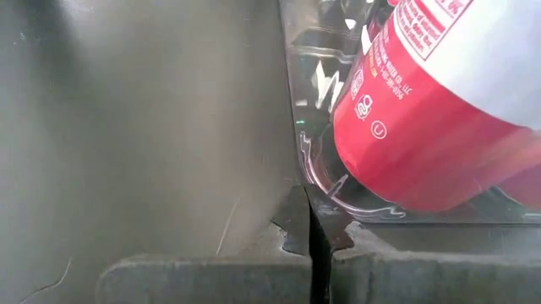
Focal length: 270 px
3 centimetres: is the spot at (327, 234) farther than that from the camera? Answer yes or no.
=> Yes.
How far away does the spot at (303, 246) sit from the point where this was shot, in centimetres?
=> Roughly 6.3 centimetres from the viewpoint.
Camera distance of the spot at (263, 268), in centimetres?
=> 3.4 centimetres from the camera.
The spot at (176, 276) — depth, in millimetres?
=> About 35 millimetres.
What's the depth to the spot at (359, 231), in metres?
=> Around 0.070 metres.
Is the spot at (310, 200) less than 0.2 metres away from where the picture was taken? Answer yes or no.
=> Yes.
